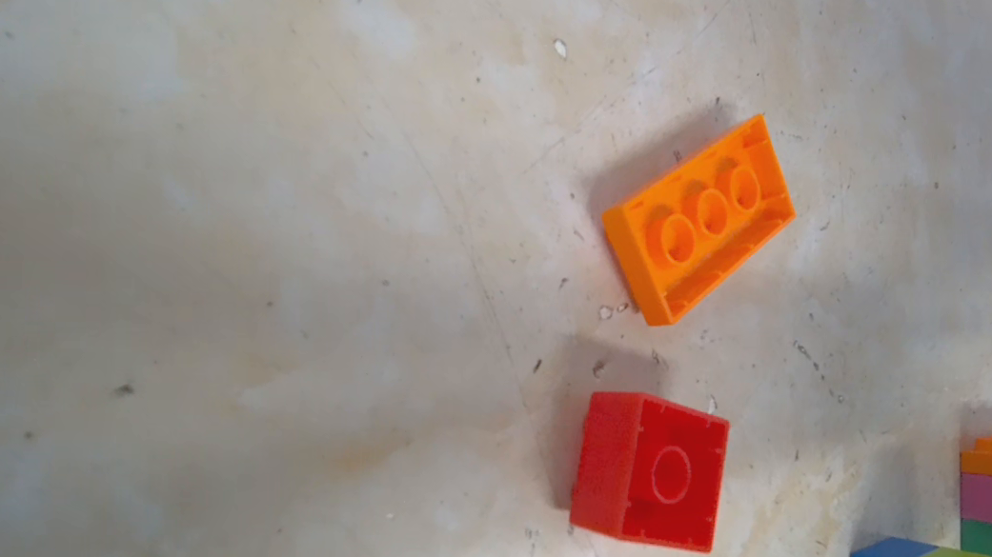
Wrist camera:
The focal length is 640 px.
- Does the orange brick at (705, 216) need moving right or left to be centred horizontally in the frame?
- left
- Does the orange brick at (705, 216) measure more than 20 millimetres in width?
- yes
